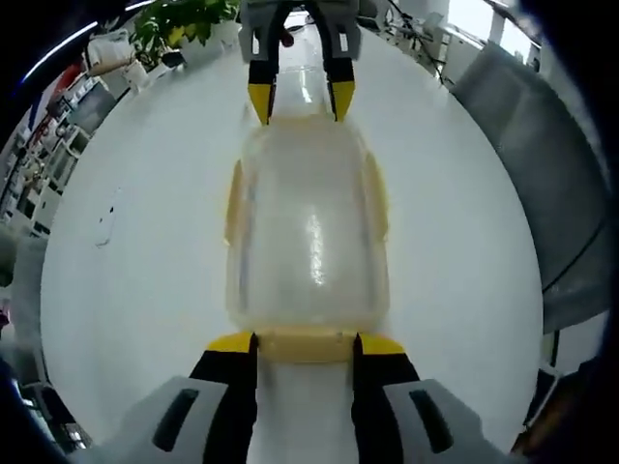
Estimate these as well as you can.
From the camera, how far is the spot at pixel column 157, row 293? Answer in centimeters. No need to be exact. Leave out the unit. 16
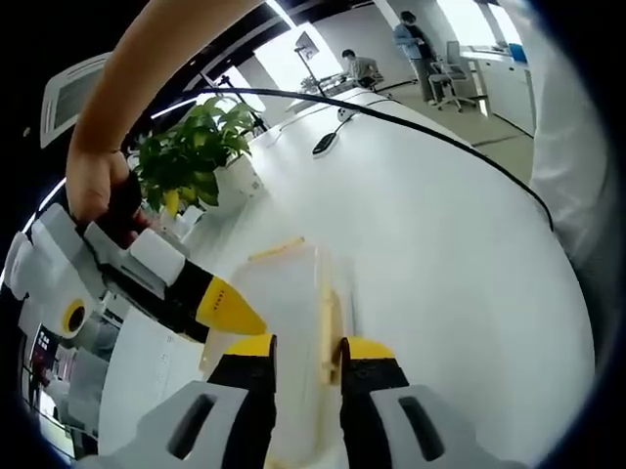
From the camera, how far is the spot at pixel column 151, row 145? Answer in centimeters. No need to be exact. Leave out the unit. 34
